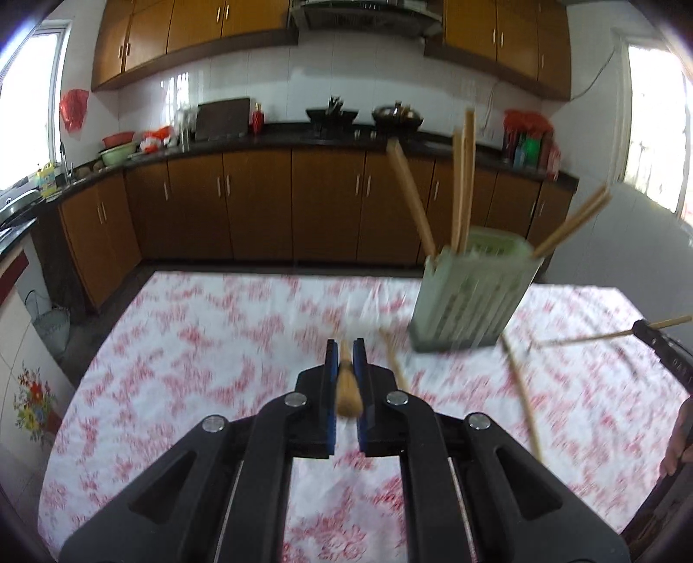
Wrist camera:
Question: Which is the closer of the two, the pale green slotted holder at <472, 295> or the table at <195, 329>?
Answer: pale green slotted holder

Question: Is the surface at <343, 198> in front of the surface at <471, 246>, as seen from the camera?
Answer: No

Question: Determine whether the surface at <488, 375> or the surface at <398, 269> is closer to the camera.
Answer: surface at <488, 375>

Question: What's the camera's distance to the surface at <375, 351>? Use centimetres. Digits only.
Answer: 30.5

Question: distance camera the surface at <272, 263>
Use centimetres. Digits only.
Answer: 158.0

